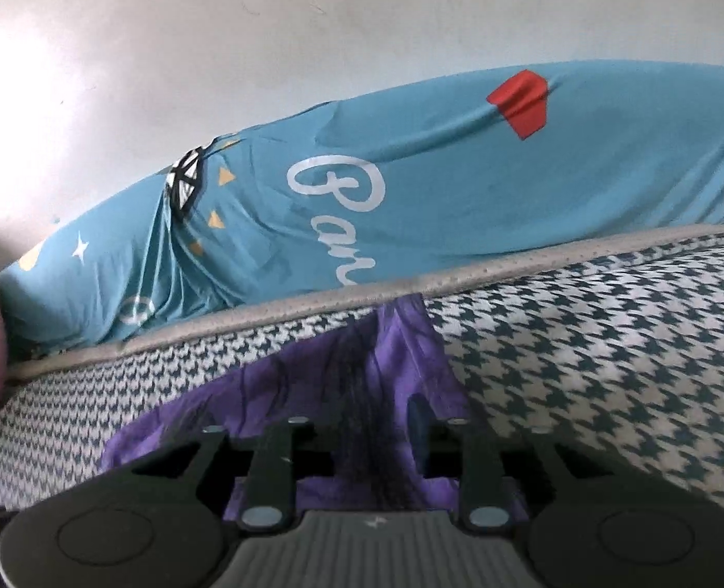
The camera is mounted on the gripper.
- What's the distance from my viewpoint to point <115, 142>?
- From the viewpoint of this photo, point <115, 142> is 0.412 m away.
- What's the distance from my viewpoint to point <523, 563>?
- From the viewpoint of this photo, point <523, 563> is 0.042 m away.
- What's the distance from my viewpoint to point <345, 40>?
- From the viewpoint of this photo, point <345, 40> is 0.334 m away.
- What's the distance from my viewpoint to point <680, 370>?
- From the viewpoint of this photo, point <680, 370> is 0.175 m away.
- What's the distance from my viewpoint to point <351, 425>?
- From the viewpoint of this photo, point <351, 425> is 0.189 m away.
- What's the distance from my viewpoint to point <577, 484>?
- From the viewpoint of this photo, point <577, 484> is 0.057 m away.
